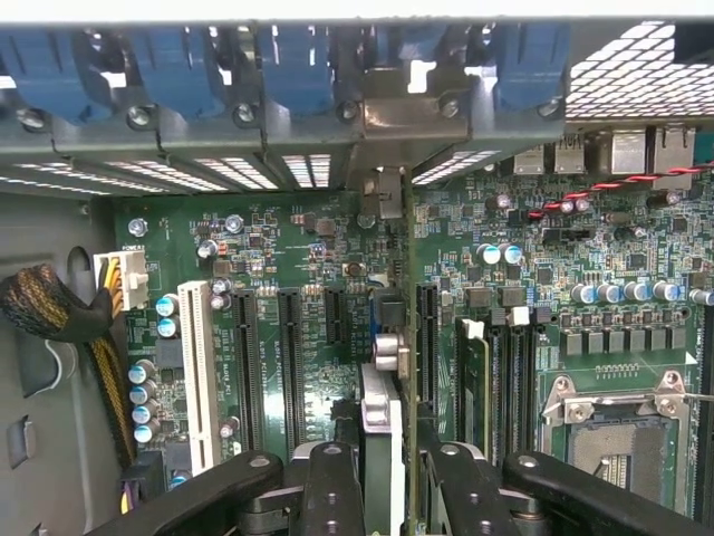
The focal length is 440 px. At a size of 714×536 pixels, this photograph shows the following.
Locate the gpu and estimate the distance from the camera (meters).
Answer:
(378,415), 0.128 meters

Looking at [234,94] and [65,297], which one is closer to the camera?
[234,94]

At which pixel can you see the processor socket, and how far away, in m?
(618, 440), 0.215 m

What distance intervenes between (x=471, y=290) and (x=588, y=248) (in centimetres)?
6.1

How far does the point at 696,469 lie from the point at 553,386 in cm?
9.1

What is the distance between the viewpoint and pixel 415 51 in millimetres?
81

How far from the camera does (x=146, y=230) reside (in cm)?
19.3

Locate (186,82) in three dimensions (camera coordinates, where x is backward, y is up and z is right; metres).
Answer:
(-0.073, 0.032, -0.028)

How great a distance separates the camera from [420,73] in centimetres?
8.6

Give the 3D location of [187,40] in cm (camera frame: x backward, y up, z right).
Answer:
(-7.1, 3.8, -2.7)

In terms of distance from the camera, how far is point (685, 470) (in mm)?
222

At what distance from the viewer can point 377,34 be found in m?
0.080

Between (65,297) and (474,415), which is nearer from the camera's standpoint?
(65,297)

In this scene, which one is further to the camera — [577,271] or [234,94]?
[577,271]

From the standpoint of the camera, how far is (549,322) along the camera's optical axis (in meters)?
0.191

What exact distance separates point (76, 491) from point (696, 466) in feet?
0.946

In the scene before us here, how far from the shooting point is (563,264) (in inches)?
8.13

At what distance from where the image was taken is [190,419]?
0.621 feet

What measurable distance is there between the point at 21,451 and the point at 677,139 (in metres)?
0.265
